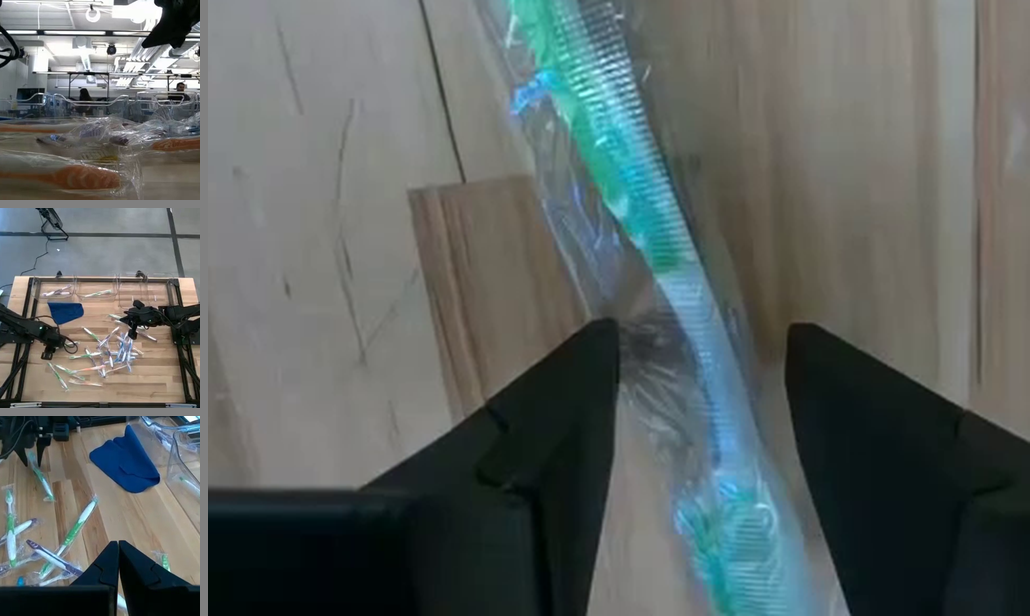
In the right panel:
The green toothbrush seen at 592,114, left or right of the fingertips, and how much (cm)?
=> 1.7 centimetres left, more or less.
